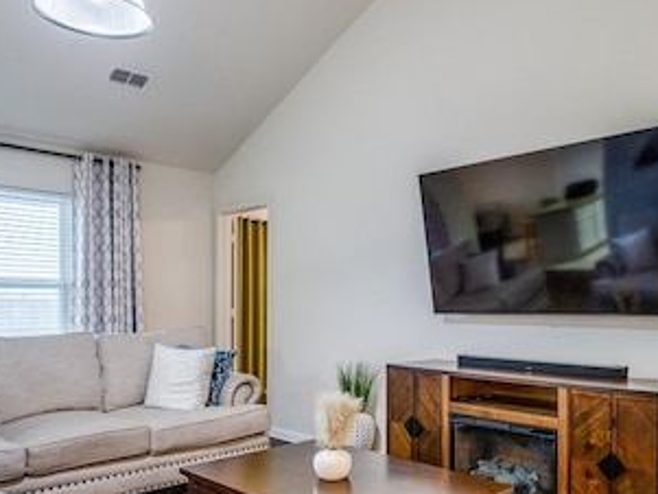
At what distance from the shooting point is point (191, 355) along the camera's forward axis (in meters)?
4.12

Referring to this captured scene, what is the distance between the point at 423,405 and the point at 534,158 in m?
1.49

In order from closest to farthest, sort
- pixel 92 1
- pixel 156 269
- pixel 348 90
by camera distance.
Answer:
pixel 92 1 → pixel 348 90 → pixel 156 269

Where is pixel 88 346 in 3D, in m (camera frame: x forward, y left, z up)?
(4.24, 1.56, -0.68)

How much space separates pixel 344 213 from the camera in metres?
4.68

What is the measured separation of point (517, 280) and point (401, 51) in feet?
6.20

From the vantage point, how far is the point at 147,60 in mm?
4602

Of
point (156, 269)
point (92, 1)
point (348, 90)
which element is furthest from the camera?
point (156, 269)

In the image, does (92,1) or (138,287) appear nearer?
(92,1)

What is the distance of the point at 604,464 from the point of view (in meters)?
2.48

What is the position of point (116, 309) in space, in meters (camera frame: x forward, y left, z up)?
(5.39, 1.74, -0.56)

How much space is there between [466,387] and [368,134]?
2078mm

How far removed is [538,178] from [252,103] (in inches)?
112

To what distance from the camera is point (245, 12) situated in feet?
14.4

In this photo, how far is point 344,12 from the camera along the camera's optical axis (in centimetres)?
459

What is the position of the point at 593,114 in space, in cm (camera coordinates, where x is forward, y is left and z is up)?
(318, -141, 69)

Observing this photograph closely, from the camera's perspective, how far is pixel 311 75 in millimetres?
5088

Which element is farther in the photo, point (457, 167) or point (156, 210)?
point (156, 210)

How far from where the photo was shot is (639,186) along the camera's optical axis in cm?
273

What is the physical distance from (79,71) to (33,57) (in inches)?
11.1

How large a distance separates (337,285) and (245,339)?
1914mm

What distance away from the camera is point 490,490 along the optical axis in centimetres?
213

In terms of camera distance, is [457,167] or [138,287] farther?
[138,287]
